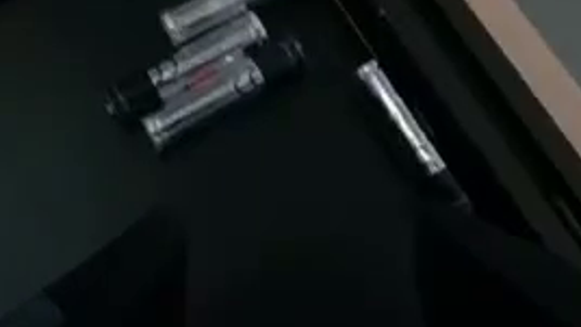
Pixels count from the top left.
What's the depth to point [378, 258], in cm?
17.4 cm
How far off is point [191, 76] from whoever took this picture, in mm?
173 mm
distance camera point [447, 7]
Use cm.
17.6 cm
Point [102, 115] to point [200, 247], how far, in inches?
1.7 in
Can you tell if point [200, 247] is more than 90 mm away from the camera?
Yes
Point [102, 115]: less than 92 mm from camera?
No
